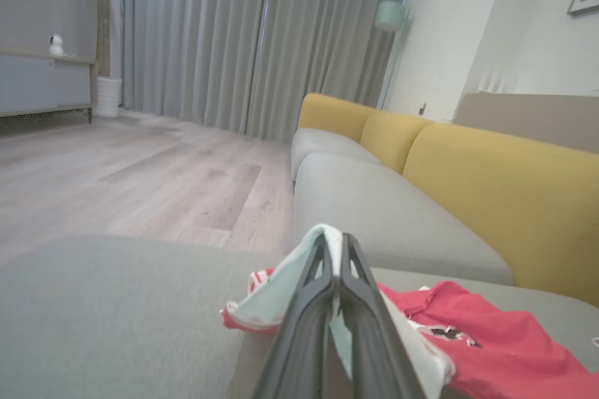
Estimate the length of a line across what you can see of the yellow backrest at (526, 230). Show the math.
Physical size ≈ 41.3 cm
Edges: (513, 277), (552, 145)
Size in the image = √((552 − 513)² + (277 − 145)²) = 138 px
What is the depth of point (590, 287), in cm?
71.2
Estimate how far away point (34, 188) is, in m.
1.16
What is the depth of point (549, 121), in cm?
111.1
